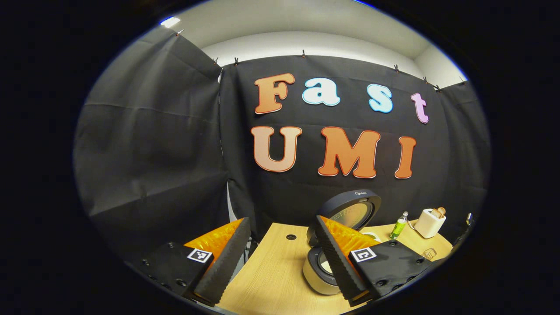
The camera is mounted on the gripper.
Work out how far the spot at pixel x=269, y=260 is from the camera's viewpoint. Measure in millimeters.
473 millimeters.
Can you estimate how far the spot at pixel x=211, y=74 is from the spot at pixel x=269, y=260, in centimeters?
137.8 centimeters.
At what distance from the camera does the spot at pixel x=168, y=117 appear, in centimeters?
48.5 centimeters.
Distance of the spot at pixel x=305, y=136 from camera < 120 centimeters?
Yes.
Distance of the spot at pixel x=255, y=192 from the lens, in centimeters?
100.3 centimeters.
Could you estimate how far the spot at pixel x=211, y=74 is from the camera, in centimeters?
79.4 centimeters.
